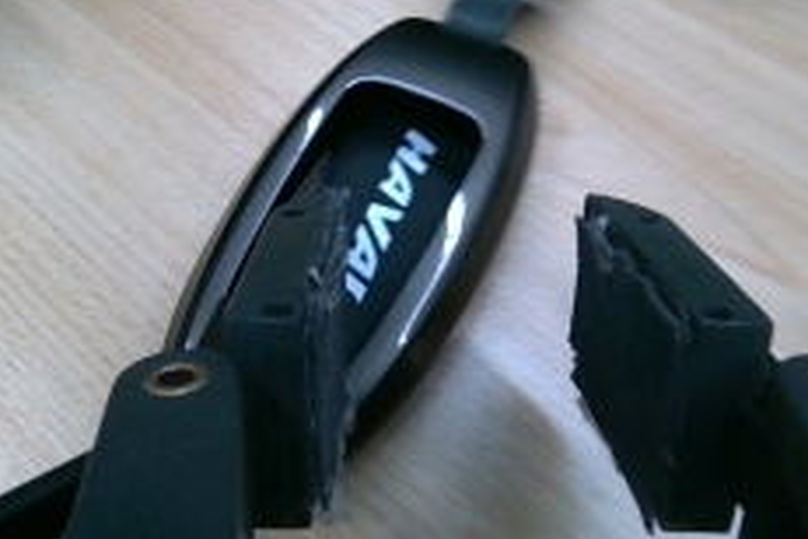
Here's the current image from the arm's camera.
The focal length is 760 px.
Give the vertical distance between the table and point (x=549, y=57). about 0.0 centimetres
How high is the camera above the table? about 11.1 centimetres
